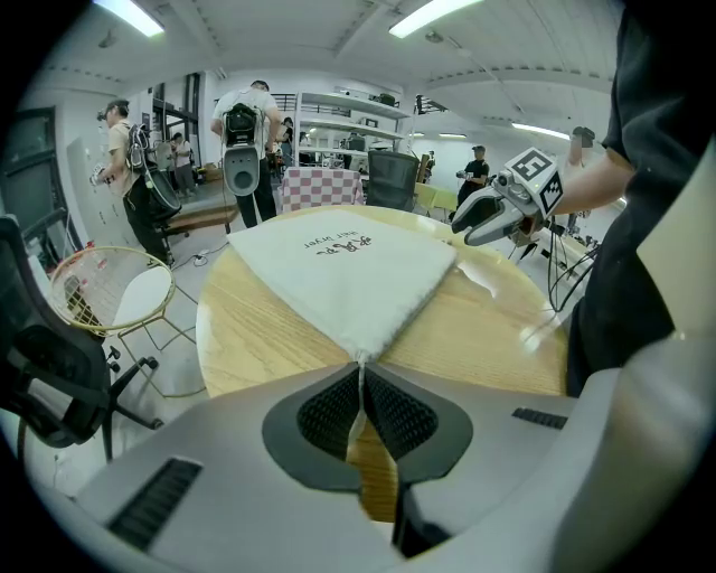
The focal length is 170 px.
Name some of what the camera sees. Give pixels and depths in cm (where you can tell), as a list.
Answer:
- bag (347, 275): 18.7 cm
- thin white drawstring (358, 425)

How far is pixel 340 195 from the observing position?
4.570 feet

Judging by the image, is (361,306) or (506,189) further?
(506,189)

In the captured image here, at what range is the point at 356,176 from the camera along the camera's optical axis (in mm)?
1331

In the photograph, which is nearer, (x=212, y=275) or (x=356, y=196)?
(x=212, y=275)

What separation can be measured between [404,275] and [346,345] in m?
0.11

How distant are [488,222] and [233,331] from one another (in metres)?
0.36

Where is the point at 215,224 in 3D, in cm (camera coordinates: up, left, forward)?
(86.9, 220.0, 205.0)

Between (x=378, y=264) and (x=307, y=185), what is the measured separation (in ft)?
4.45

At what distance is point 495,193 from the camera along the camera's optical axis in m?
0.23

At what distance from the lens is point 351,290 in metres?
0.17

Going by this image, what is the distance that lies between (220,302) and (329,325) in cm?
13.3

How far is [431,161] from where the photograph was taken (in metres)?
5.33

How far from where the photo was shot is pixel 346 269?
0.20 meters

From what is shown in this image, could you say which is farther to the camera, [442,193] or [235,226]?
[442,193]

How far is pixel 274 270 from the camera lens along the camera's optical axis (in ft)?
0.58

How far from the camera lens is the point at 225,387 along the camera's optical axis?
0.10 m

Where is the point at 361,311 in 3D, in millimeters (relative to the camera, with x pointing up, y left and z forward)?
(-29, -3, 155)
